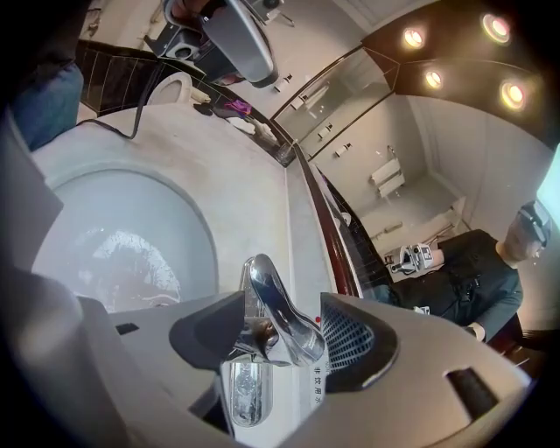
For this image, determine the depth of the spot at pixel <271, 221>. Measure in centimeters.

35.9

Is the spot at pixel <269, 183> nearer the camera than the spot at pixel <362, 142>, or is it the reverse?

spot at pixel <269, 183>

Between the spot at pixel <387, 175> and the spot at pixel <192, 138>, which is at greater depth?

spot at pixel <387, 175>

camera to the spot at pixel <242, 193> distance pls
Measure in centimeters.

34.0

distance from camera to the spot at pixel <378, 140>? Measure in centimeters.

101.4

